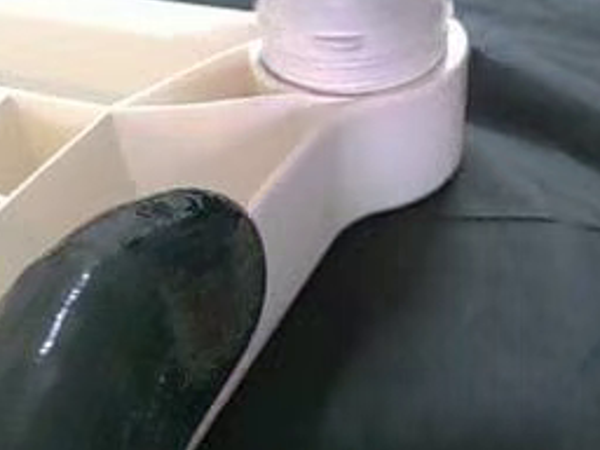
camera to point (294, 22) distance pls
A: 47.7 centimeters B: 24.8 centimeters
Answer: B
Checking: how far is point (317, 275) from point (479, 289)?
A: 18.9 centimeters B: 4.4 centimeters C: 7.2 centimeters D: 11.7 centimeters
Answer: B
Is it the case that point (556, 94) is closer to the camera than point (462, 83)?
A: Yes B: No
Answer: B
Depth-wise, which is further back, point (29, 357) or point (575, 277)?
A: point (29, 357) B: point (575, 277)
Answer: B
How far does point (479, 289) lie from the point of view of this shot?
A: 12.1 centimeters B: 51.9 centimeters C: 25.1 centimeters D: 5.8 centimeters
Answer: C
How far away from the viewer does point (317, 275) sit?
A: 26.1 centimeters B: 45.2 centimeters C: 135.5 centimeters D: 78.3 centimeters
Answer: A
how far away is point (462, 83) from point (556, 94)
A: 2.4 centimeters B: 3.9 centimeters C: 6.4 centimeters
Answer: C
